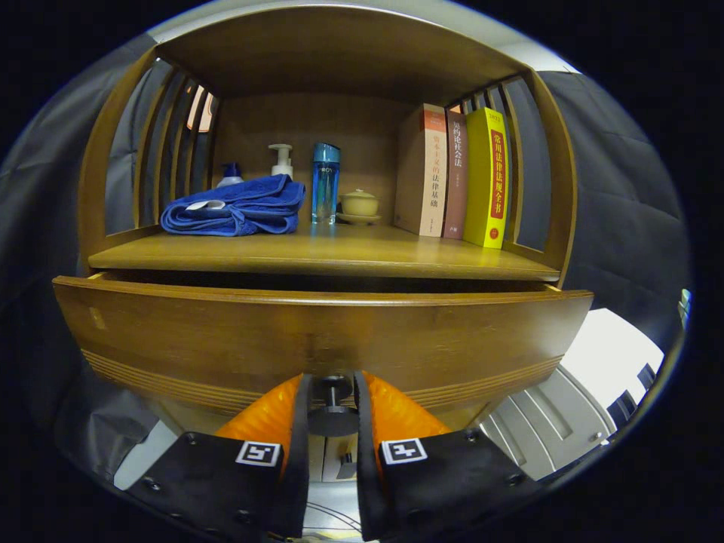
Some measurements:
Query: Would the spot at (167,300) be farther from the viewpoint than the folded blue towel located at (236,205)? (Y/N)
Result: N
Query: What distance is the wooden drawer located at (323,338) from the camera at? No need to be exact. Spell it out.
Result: Fifteen centimetres
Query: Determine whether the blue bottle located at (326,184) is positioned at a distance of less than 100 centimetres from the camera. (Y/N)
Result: Y
